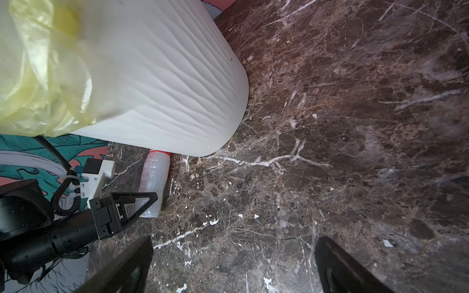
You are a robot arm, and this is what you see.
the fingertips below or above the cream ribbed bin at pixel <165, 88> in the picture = below
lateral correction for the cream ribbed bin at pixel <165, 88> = left
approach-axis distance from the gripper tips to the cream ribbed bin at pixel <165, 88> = 13 cm
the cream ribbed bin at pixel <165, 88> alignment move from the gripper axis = 7 cm to the left, 6 cm up
